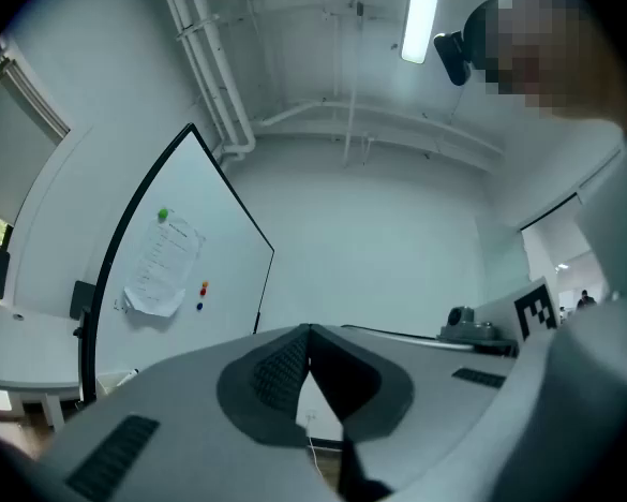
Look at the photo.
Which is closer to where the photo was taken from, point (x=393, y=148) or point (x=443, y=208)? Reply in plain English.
Point (x=443, y=208) is the nearer one.
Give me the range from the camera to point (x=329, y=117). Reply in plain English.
That's 178 centimetres.
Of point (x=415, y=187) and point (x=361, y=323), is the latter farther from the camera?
nope
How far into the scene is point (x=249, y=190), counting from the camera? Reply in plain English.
About 183 centimetres.
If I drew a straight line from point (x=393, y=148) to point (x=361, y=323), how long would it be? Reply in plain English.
The distance is about 242 centimetres.
